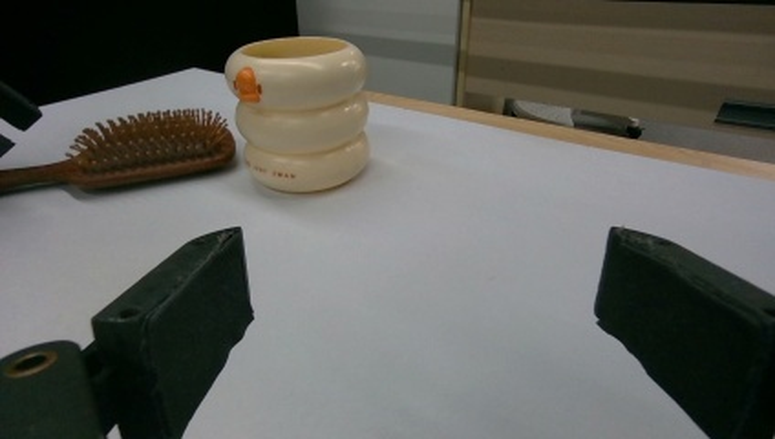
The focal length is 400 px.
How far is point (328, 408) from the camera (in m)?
0.165
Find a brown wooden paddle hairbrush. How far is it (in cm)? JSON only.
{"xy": [154, 145], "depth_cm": 33.6}
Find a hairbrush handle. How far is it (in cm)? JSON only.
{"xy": [46, 174], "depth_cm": 32.5}
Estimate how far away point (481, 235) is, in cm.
26.3
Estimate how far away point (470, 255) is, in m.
0.246
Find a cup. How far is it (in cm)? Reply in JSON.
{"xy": [297, 75], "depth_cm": 25.7}
